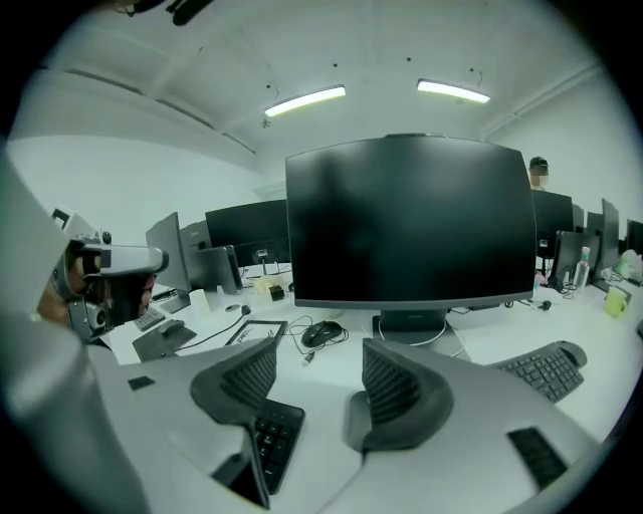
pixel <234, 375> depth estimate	2.4 in
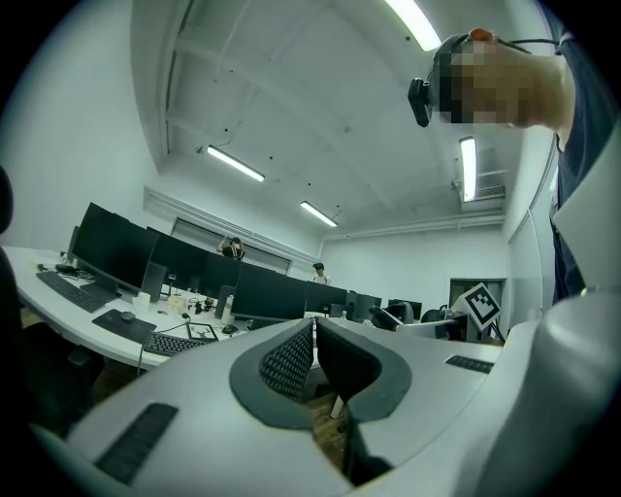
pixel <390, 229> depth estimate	134.8 in
